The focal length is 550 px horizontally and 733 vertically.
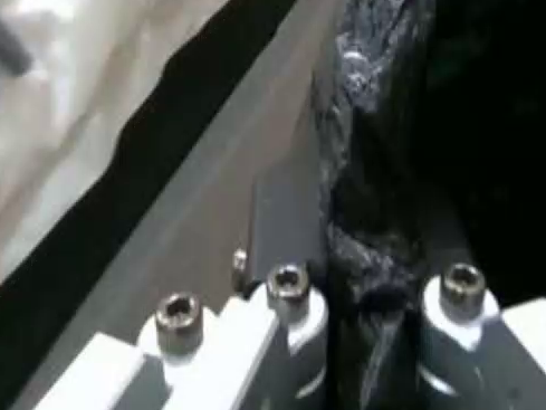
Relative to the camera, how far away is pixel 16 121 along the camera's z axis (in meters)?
0.34

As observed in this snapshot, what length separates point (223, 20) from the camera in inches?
22.28

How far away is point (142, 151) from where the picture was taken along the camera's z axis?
0.49 meters

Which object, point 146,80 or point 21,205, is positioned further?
point 146,80

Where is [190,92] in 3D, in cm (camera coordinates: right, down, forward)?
(-8.1, -8.4, 53.6)

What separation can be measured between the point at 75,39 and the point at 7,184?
3.42 inches

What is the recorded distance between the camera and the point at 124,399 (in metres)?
0.09

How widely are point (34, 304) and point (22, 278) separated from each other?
0.065 ft

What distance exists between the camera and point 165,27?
464 mm

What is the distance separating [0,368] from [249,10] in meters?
0.37

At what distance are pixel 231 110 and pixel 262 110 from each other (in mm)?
38

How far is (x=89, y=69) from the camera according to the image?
386mm

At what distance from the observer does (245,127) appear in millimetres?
587

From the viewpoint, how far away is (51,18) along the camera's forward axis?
36.1 centimetres

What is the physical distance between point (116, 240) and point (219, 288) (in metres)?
0.14

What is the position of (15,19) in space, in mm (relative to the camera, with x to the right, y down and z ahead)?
(-163, -88, 342)

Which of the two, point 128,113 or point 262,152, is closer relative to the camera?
point 128,113

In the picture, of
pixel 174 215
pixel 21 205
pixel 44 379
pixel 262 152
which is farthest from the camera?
pixel 262 152

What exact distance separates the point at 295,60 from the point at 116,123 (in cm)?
29.3

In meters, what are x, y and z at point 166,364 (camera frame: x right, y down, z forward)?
(-0.018, 0.021, 0.097)

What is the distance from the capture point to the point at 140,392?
8.9 centimetres

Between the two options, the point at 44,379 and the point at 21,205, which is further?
the point at 44,379

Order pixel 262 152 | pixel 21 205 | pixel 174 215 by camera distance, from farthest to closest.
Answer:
pixel 262 152, pixel 174 215, pixel 21 205
